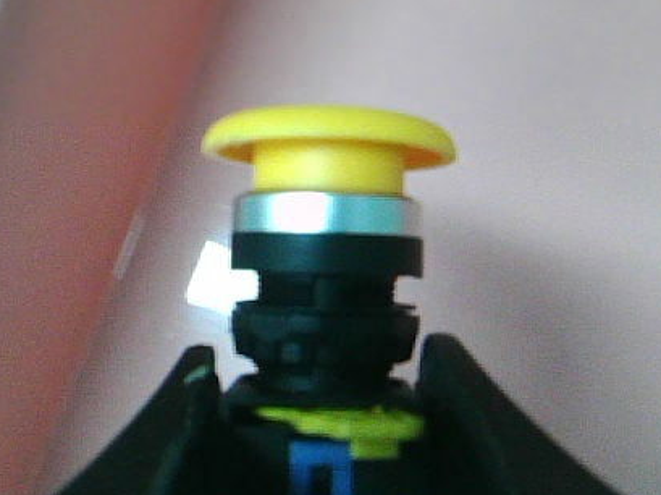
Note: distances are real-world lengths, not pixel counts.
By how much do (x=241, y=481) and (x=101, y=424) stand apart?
0.148 metres

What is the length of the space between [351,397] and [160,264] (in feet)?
0.424

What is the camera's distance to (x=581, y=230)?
21.2 cm

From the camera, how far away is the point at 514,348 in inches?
8.41

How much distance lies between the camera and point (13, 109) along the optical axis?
0.159 meters

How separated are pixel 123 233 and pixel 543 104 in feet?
0.391

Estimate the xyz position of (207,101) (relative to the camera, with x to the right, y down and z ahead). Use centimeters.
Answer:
(-3.4, -4.0, 21.5)

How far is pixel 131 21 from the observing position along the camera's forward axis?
0.611 feet

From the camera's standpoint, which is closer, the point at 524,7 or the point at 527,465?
the point at 527,465

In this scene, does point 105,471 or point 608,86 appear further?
point 608,86

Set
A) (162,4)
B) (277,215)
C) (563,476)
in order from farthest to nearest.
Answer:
1. (162,4)
2. (277,215)
3. (563,476)

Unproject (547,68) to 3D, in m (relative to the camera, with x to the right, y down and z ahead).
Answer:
(0.059, -0.048, 0.212)

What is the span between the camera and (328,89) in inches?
8.41

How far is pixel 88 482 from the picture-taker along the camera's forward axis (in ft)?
0.262

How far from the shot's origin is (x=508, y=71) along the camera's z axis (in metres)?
0.212

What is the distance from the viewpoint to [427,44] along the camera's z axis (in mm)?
213

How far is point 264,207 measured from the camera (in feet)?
0.334

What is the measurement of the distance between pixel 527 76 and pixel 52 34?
12.2cm

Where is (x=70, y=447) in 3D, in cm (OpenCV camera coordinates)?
(-6.9, 5.3, 21.7)

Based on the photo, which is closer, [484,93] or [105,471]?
[105,471]

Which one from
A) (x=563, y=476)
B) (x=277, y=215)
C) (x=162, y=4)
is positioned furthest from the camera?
(x=162, y=4)

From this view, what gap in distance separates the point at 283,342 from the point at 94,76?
109 mm

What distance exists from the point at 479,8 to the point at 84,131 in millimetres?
109
